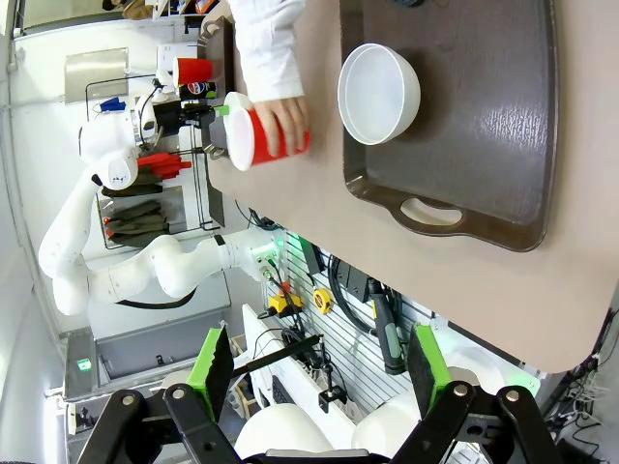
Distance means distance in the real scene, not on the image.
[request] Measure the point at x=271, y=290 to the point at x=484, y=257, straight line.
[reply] Around 915 mm
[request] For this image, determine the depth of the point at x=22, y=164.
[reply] Around 2999 mm
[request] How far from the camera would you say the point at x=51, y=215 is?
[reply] Around 3377 mm
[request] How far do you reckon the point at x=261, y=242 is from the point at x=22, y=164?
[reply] Around 3831 mm
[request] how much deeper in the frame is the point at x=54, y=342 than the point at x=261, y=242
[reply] Around 2455 mm
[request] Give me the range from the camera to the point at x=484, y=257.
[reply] Around 341 mm
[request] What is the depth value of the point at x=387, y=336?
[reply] Around 681 mm
